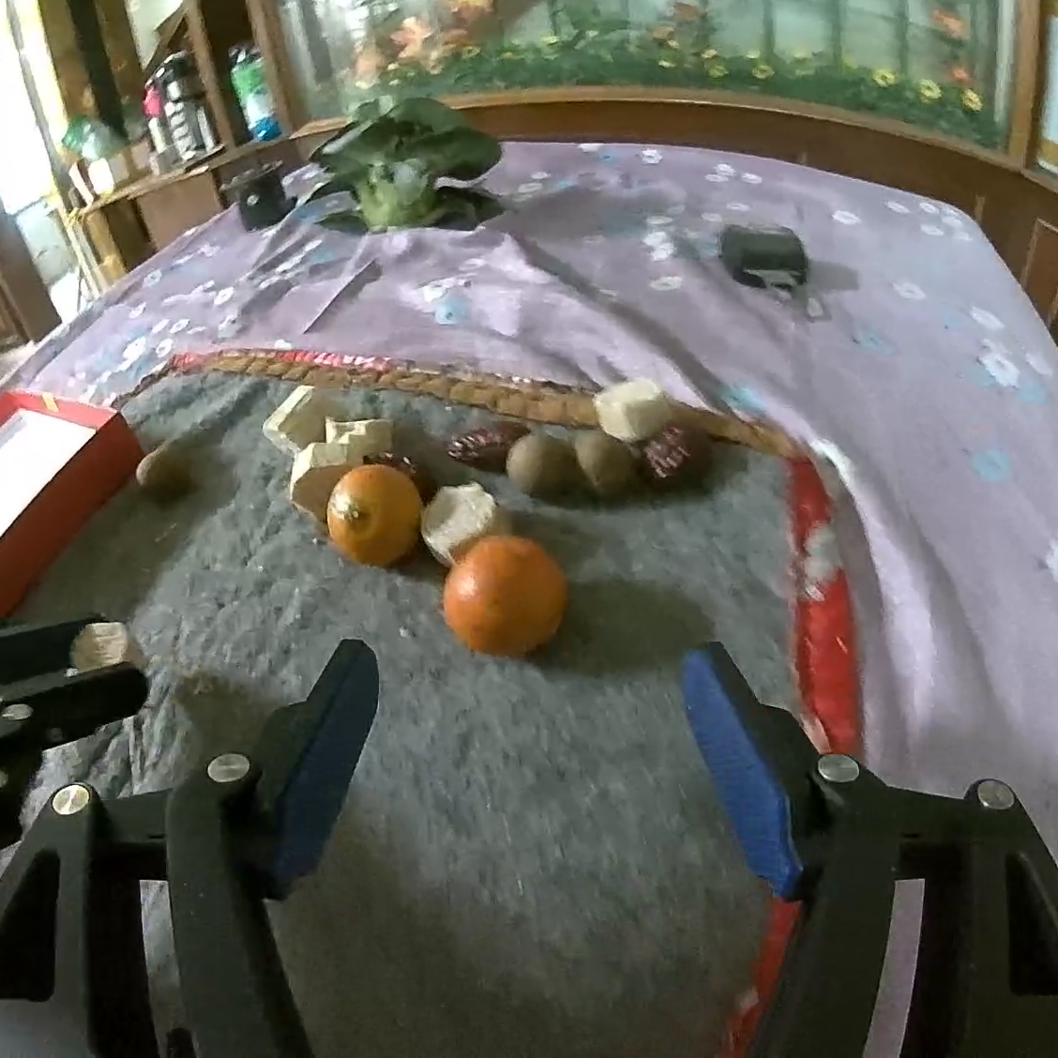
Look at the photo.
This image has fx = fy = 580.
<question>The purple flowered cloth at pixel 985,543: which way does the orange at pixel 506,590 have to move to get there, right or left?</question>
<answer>right</answer>
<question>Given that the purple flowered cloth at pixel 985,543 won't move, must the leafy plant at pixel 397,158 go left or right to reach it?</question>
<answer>right</answer>
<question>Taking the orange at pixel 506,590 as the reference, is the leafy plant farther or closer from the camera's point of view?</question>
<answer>farther</answer>
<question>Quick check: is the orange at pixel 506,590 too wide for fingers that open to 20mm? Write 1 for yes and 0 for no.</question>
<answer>1</answer>
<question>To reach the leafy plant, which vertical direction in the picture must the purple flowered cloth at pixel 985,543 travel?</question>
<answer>up</answer>
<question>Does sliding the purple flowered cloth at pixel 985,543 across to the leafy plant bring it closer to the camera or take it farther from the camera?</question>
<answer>farther</answer>
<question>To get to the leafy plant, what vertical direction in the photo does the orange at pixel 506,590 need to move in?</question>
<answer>up</answer>
